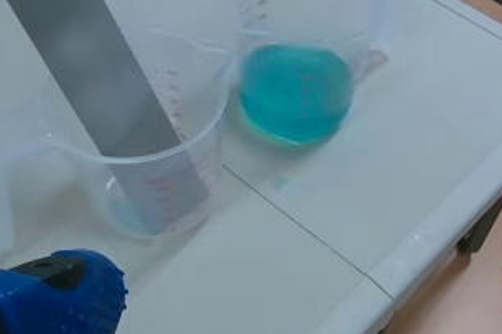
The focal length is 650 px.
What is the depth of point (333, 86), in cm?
41.6
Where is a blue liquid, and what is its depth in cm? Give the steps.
Location: (298, 88)
Endpoints: (239, 90), (350, 99)
Apparent size = sqrt((350 - 239)^2 + (99 - 90)^2) = 111 px
True size: about 7.5 cm
Depth = focal length * true size / apparent size = 650 * 7.5 / 111 = 43.9 cm
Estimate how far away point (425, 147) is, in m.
0.445
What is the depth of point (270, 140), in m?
0.432
